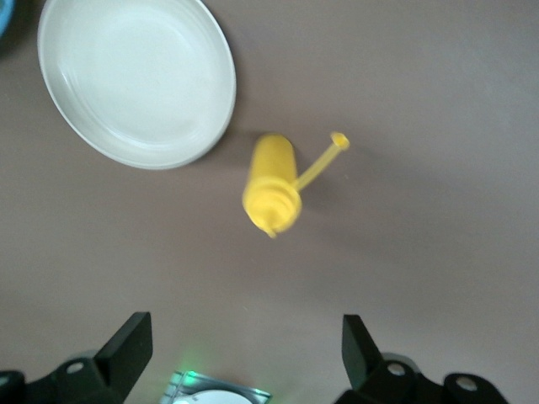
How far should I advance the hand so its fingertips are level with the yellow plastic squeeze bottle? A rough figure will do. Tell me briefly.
That'd be 0.11 m.
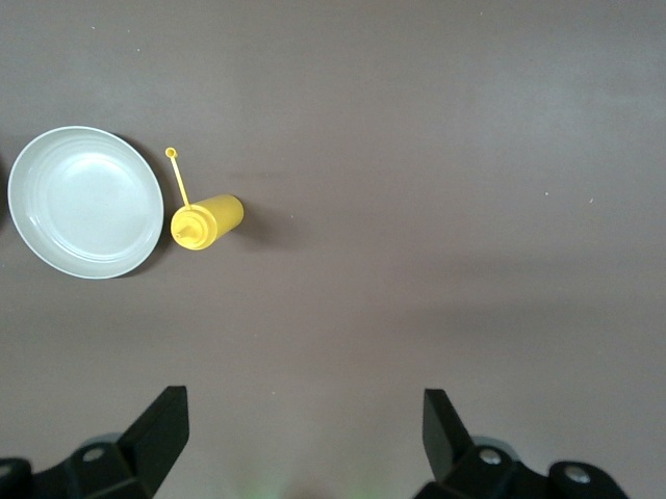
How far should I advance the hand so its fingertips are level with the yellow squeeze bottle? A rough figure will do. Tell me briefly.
That'd be 0.25 m.
